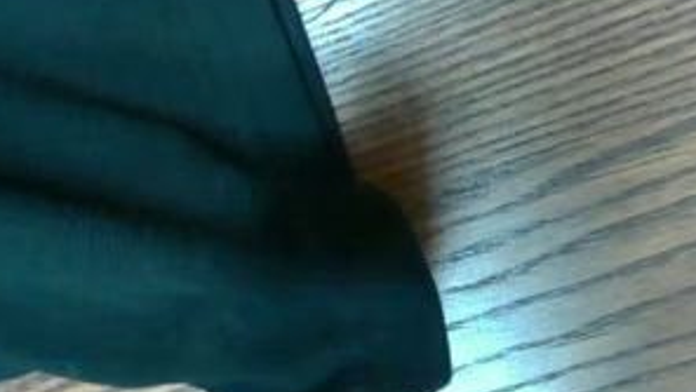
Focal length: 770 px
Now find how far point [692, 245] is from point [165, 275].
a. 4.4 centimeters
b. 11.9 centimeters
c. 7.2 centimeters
b.
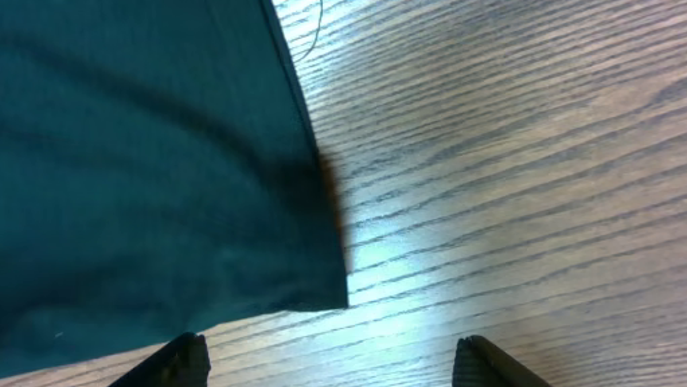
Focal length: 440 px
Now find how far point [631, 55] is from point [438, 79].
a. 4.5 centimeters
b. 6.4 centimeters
b.
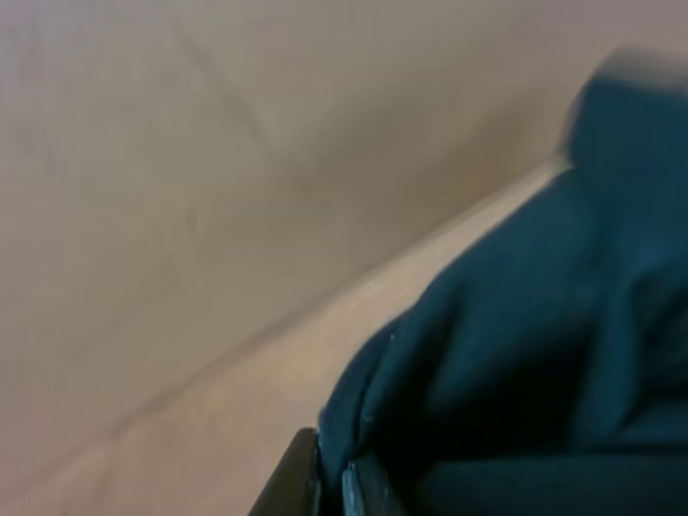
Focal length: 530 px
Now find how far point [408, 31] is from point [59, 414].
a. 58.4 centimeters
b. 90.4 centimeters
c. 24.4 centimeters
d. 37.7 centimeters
a.
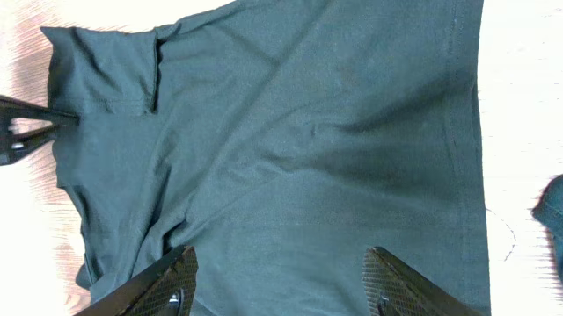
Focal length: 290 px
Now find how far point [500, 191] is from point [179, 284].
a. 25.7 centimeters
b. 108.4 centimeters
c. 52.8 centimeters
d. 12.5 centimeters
a.
